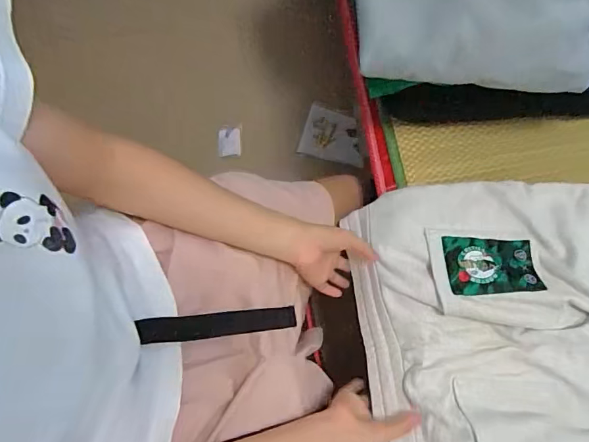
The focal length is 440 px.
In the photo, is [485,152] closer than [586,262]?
No

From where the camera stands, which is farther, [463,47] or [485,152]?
[485,152]

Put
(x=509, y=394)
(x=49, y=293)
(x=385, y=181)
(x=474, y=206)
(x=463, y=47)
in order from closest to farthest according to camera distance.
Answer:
1. (x=49, y=293)
2. (x=463, y=47)
3. (x=509, y=394)
4. (x=474, y=206)
5. (x=385, y=181)

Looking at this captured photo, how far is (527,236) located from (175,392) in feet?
1.511

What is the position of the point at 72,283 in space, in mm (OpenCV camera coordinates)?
(-128, 38, 285)

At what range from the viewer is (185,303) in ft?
1.484

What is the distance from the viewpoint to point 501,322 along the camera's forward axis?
1.669 feet

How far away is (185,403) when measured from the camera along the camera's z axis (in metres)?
0.419

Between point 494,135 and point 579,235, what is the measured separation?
18.2 centimetres

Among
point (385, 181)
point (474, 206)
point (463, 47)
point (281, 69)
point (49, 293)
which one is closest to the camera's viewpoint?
point (49, 293)

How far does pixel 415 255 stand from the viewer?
1.796ft

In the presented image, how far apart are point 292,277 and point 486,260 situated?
0.250 metres

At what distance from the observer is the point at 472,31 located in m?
0.433

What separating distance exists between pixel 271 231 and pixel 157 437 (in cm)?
22.7

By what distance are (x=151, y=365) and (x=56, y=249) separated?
164mm

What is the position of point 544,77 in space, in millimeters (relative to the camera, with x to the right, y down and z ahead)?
(271, -156, 443)

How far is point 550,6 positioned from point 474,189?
8.91 inches

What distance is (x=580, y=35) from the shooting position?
43.0 cm

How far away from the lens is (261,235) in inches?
19.80

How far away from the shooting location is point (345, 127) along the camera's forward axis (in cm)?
111.0

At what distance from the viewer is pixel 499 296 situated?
1.657 ft

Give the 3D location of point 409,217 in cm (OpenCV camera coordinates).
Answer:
(15.6, -0.4, 56.9)

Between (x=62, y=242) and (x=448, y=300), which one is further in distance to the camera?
(x=448, y=300)
